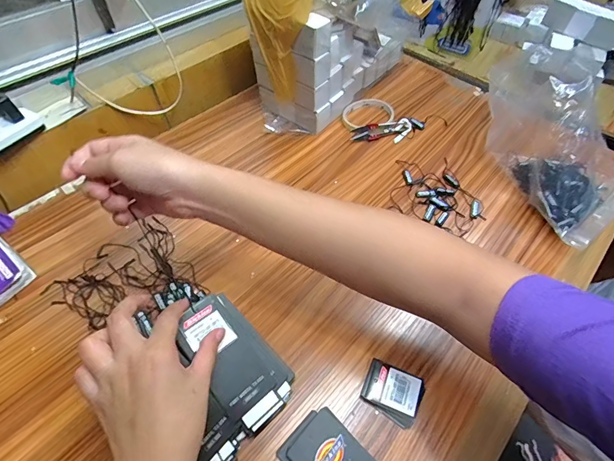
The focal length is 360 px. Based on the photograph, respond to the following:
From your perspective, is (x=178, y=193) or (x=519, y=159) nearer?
(x=178, y=193)

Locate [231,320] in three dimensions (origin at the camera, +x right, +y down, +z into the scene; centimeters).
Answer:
(-7.2, 8.7, 36.9)

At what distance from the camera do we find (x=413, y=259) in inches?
10.73

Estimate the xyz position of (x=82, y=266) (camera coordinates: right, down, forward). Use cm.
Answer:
(-26.9, 4.2, 46.6)

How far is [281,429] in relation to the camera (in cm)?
35.7

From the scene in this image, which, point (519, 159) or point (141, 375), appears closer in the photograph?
point (141, 375)

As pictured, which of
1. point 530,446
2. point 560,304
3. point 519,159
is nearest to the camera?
point 560,304

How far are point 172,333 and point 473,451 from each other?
0.286 m

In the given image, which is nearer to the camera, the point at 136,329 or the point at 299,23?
the point at 136,329

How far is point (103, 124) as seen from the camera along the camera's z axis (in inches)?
21.73

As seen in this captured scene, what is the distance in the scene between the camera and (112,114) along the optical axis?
55.7 centimetres

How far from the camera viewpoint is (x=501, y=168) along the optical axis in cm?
53.3

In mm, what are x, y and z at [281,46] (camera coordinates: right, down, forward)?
(-35, -261, 501)

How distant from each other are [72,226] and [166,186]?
0.972 feet

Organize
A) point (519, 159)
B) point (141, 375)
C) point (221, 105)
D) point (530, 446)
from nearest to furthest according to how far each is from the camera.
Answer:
point (141, 375)
point (530, 446)
point (519, 159)
point (221, 105)

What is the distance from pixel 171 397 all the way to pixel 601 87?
2.666 ft

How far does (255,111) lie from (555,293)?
0.517 meters

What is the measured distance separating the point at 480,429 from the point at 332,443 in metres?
0.138

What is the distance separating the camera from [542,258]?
0.456 m

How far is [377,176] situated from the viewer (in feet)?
1.746

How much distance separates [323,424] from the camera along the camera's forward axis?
35.4 cm

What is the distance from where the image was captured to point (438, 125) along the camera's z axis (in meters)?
0.612

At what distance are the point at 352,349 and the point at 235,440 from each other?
0.138m
